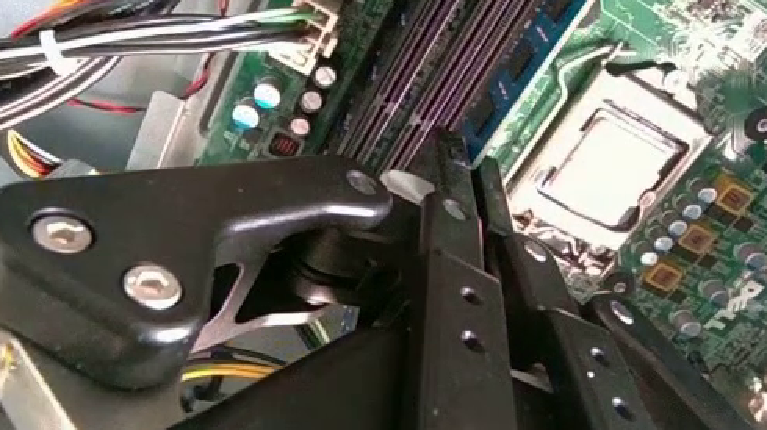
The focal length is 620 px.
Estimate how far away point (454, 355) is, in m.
0.082
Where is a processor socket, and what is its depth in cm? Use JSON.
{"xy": [625, 141], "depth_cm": 19.6}
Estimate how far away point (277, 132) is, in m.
0.191
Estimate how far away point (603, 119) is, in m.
0.192
